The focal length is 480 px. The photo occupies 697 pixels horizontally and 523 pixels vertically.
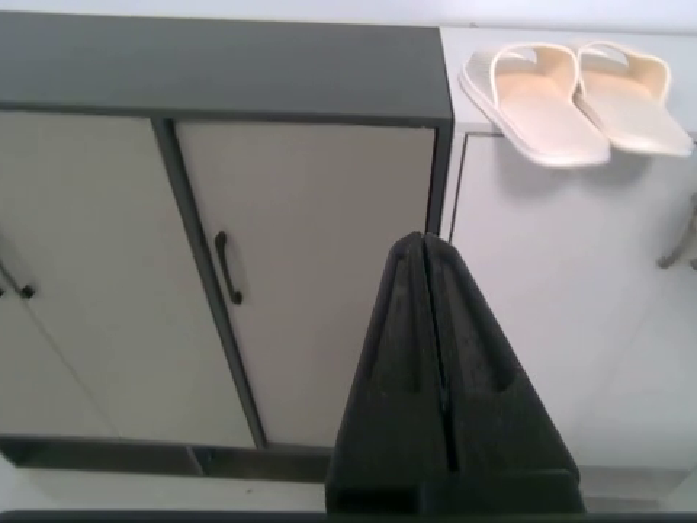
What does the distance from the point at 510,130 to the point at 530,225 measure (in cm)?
12.0

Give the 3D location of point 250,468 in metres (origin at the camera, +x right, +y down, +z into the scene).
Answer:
(-0.168, 0.358, 0.826)

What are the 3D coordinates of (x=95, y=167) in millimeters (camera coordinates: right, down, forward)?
(-214, -79, 418)

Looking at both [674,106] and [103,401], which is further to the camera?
[103,401]

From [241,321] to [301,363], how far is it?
10.1 cm

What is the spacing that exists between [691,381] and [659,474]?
0.300 metres

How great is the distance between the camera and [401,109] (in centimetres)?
37.1

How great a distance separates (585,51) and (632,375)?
1.287ft

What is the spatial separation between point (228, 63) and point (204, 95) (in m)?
0.062

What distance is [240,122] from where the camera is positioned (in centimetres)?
38.2

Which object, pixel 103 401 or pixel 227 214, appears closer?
pixel 227 214

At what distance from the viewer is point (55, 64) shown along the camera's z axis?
437 millimetres

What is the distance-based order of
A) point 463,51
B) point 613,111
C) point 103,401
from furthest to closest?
point 103,401 → point 463,51 → point 613,111

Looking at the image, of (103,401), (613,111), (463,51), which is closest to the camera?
(613,111)

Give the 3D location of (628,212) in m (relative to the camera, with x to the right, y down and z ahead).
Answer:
(0.243, -0.042, 0.393)

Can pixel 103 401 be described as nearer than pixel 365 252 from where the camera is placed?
No

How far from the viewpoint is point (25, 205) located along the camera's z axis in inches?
17.84

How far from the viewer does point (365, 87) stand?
1.306 feet

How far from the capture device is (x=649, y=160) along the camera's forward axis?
1.173 feet

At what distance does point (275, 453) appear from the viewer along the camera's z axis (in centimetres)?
79.2

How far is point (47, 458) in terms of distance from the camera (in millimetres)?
857

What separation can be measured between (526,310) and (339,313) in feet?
0.666

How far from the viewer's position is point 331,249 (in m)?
0.462
